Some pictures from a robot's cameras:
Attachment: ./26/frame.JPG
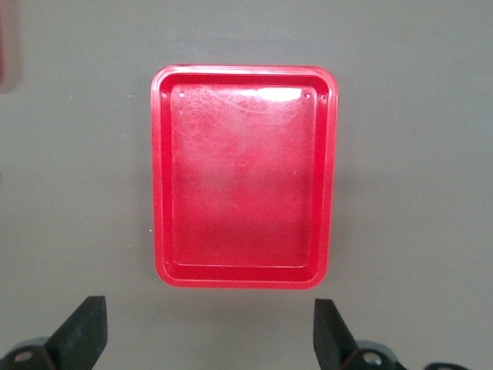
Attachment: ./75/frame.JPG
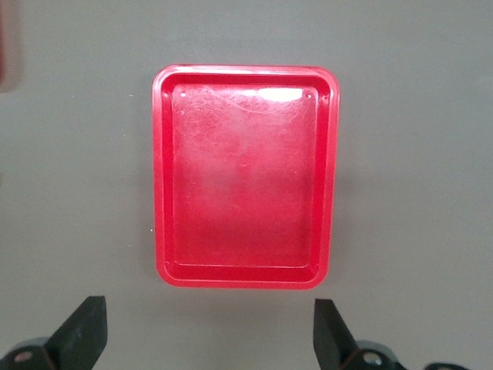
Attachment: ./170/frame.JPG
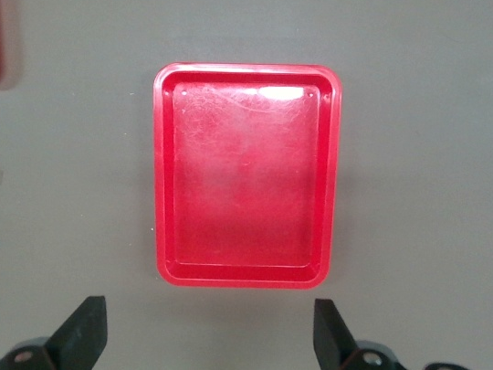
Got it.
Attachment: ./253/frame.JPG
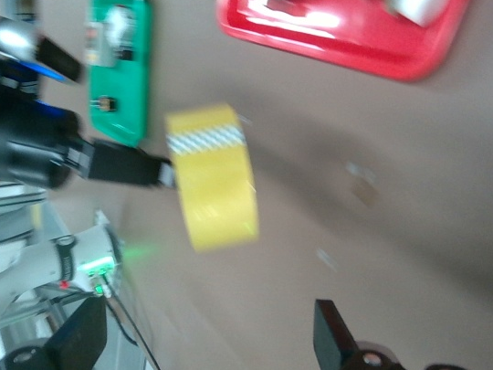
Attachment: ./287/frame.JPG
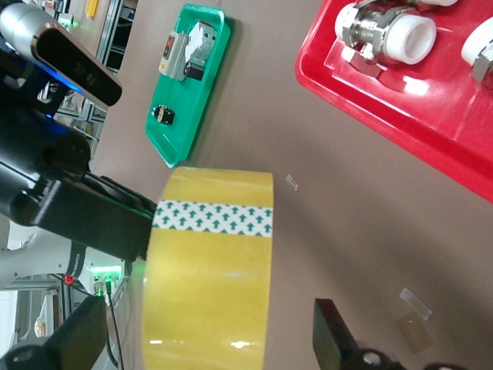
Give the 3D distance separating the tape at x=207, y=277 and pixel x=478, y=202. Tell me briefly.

Looks like 25.5 centimetres.

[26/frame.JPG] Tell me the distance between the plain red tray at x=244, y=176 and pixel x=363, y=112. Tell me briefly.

About 20.2 centimetres apart.

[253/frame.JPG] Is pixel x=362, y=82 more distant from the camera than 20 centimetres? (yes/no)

Yes.

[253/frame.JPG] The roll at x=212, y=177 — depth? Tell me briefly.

Somewhere near 26.3 centimetres.

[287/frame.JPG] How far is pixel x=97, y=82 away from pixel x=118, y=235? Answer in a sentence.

It comes to 12.4 centimetres.

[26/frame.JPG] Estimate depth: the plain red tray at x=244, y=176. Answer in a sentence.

I'd estimate 54.5 centimetres.

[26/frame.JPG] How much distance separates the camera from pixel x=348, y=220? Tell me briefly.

Roughly 56.0 centimetres.

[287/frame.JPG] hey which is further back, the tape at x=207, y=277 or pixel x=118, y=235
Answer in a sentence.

It would be pixel x=118, y=235.

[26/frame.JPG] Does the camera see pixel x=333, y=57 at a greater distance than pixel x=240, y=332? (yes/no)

No.

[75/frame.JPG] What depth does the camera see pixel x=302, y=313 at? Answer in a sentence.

Its depth is about 59.0 centimetres.

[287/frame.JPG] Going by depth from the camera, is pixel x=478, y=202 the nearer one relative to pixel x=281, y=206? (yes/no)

Yes.

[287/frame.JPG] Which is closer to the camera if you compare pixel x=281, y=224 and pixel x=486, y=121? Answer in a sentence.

Pixel x=486, y=121 is closer to the camera.

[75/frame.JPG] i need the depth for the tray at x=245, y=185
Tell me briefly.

Depth: 54.7 centimetres.

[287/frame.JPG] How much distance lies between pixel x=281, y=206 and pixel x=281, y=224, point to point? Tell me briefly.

2.5 centimetres

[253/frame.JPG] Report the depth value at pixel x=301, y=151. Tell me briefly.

48.6 centimetres.

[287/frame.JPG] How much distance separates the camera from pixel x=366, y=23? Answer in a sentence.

It's about 34.7 centimetres away.

